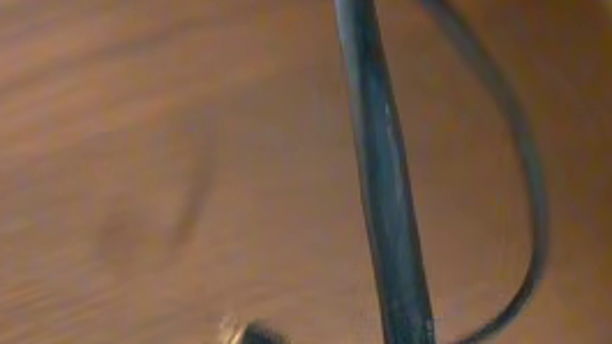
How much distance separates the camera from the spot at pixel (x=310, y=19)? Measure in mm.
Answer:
519 mm
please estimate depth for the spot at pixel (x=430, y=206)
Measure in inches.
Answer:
19.0 in
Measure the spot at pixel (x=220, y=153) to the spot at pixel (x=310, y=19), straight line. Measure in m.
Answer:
0.113 m
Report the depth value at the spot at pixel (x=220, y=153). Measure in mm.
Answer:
481 mm
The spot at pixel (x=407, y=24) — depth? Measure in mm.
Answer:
526 mm
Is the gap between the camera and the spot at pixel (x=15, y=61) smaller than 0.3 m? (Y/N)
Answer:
N
